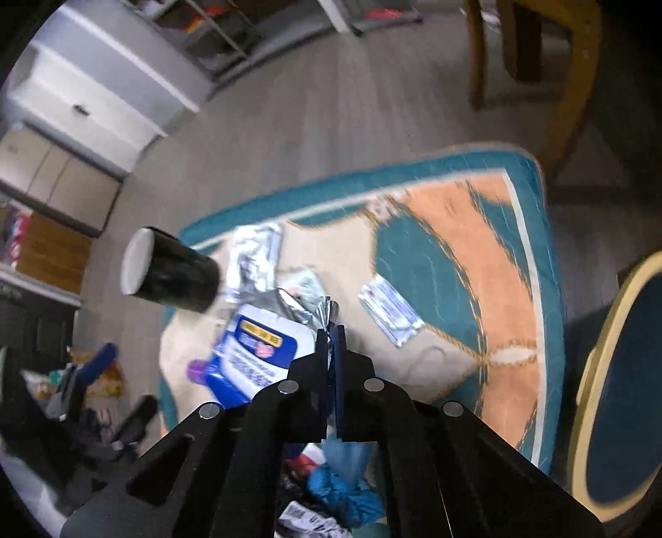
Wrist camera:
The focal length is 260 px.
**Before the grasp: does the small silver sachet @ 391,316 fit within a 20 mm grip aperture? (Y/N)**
N.

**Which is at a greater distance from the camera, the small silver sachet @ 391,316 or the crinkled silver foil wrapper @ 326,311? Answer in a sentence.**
Between the small silver sachet @ 391,316 and the crinkled silver foil wrapper @ 326,311, the more distant from the lens is the small silver sachet.

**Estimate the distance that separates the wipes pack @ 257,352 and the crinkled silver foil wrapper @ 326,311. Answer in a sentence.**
The wipes pack @ 257,352 and the crinkled silver foil wrapper @ 326,311 are 60 mm apart.

